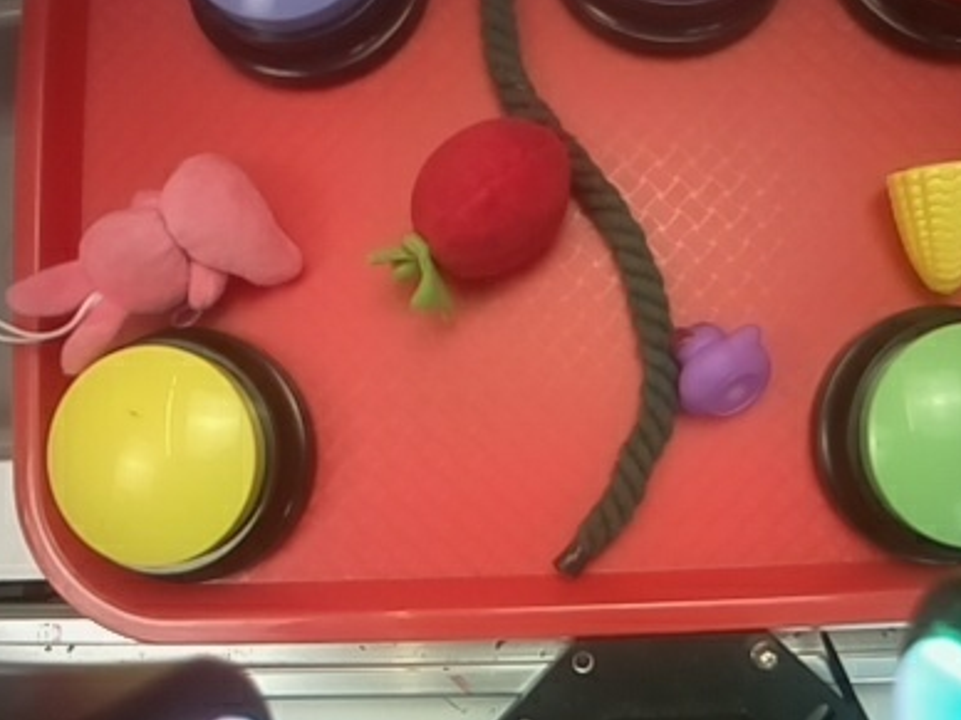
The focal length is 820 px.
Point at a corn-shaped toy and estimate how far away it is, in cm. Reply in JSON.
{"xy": [939, 221], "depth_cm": 27.2}
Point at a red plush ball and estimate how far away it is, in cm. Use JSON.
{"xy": [496, 199], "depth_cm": 26.4}
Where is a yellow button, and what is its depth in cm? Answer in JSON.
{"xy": [157, 456], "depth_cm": 25.7}
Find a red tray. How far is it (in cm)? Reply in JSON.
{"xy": [68, 58], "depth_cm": 29.2}
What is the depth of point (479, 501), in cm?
29.1
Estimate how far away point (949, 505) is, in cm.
26.2
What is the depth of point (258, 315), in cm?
29.3
